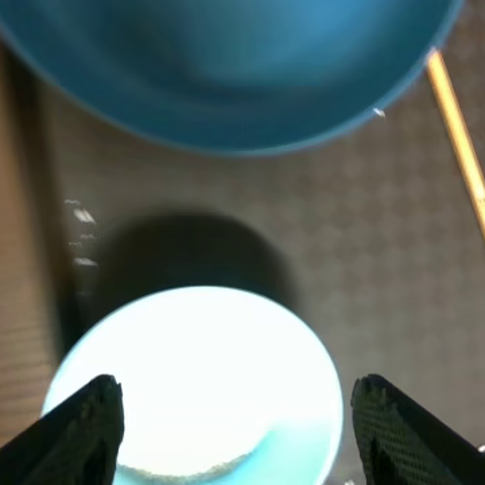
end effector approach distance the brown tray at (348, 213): 14.3cm.
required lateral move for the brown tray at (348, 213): Right.
